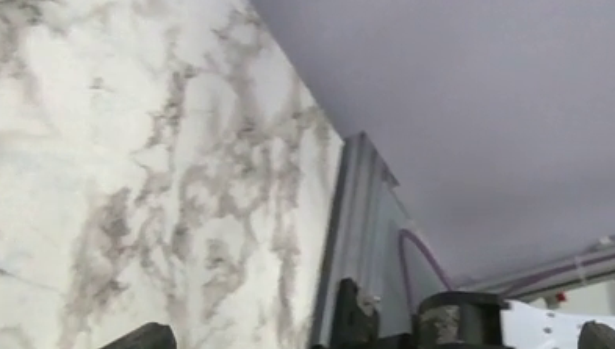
The spot at (575, 130) lies at roughly 29.4 in from the camera.
The spot at (169, 263) lies at roughly 17.8 in from the camera.
The spot at (166, 154) lies at roughly 19.2 in from the camera.
